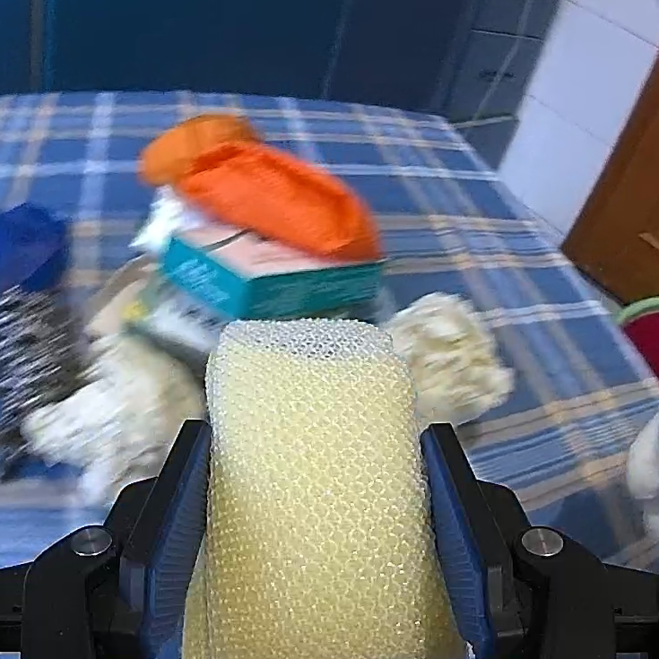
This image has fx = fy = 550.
Is the orange bag at <257, 186> narrow enough for a parallel gripper with a 2 cm stroke? Return a boolean. false
From the orange bag at <257, 186> to the teal box at <243, 275>: what is the 3D move in camera-relative left/right, up/down and forward/back? (in cm) left: 0.0 cm, down: 3.8 cm and back: 3.8 cm
